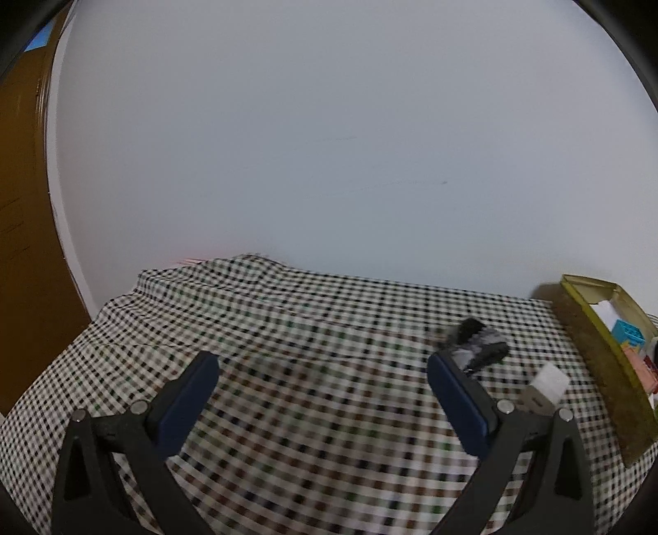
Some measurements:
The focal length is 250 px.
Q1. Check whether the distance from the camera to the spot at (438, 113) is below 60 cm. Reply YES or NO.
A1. YES

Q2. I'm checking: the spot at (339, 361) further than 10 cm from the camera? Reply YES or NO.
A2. YES

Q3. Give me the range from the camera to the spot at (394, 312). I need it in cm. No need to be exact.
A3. approximately 27 cm

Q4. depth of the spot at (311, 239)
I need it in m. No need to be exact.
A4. approximately 0.36 m

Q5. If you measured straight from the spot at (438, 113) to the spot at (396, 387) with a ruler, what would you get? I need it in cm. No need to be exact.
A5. approximately 30 cm

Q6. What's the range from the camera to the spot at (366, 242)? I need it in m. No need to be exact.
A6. approximately 0.33 m

